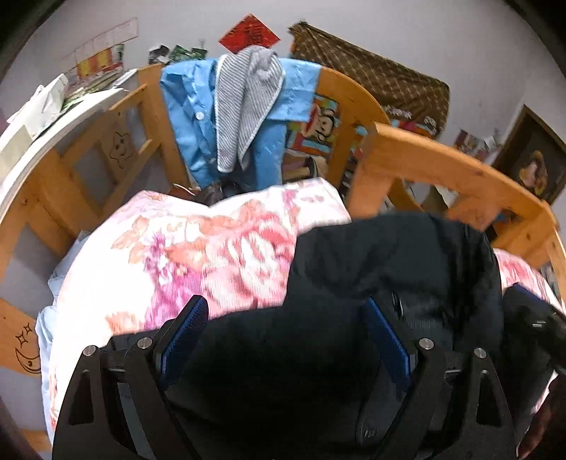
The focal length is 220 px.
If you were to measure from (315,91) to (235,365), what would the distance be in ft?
1.995

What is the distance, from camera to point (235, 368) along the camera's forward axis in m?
0.120

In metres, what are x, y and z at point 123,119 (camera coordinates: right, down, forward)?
(-0.401, -0.288, 0.357)

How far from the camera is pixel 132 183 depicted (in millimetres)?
473

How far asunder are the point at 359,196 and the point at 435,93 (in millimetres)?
2004

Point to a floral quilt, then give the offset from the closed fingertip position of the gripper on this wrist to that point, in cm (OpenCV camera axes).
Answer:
[198,255], offset (-8.5, -1.6, 6.8)

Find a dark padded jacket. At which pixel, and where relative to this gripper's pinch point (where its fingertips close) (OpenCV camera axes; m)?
[371, 283], offset (0.068, 0.003, 0.027)

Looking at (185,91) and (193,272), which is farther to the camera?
(185,91)

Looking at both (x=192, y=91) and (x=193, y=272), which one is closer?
(x=193, y=272)

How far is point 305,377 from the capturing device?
117 mm

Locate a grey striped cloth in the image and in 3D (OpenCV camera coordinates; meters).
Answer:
(244,103), at (-0.104, -0.333, 0.459)

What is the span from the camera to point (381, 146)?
0.619 ft

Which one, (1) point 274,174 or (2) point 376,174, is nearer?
(2) point 376,174

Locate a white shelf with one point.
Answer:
(74, 121)

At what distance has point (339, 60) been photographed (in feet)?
3.879

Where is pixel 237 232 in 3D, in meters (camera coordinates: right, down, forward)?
(-0.051, -0.003, 0.222)

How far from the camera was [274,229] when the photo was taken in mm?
220

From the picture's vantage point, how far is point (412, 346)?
6.3cm

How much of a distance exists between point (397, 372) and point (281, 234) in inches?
6.68

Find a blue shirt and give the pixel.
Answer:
[191, 117]

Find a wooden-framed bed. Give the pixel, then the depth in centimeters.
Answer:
[446, 166], 18.1 centimeters

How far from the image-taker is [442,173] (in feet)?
0.614

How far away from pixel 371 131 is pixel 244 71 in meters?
0.398
